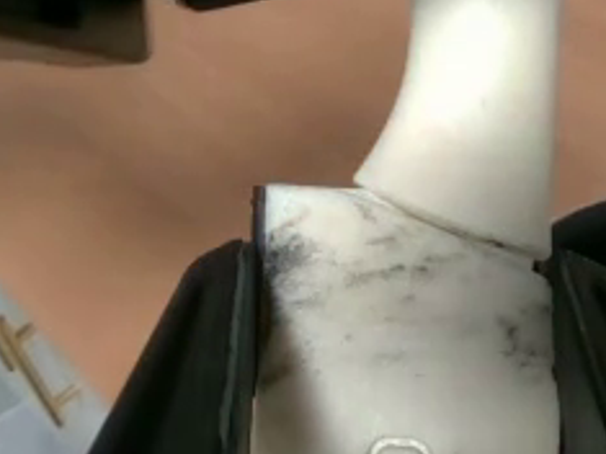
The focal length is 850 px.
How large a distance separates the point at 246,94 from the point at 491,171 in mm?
625

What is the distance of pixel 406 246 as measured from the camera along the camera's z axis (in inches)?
4.56

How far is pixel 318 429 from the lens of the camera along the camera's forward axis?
0.113 meters

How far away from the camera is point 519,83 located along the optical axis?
4.65 inches

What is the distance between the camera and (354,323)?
0.114 metres

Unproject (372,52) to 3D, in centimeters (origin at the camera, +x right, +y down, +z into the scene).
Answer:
(6.2, -15.3, 76.1)

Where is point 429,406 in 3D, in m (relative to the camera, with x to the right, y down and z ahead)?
(0.017, 0.024, 0.113)

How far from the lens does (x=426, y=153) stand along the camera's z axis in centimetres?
11.6

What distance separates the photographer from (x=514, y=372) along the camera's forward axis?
114mm

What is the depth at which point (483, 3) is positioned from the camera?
0.118 m

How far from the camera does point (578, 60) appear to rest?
2.381 ft

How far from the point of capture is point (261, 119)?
2.304ft

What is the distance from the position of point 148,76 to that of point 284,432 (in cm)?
67.1

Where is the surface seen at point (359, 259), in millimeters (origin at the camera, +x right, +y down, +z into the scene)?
(8, 5, 116)
